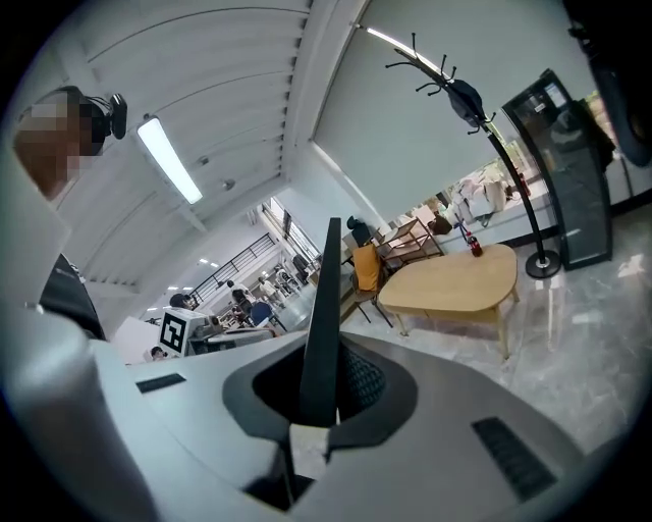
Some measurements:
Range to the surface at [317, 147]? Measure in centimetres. 218.5 centimetres.
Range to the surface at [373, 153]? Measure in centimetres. 164.1 centimetres.
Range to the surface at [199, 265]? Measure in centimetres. 367.0 centimetres.
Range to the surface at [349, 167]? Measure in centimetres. 205.8 centimetres.
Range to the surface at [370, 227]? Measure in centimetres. 224.4 centimetres.
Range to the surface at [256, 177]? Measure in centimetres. 259.1 centimetres.
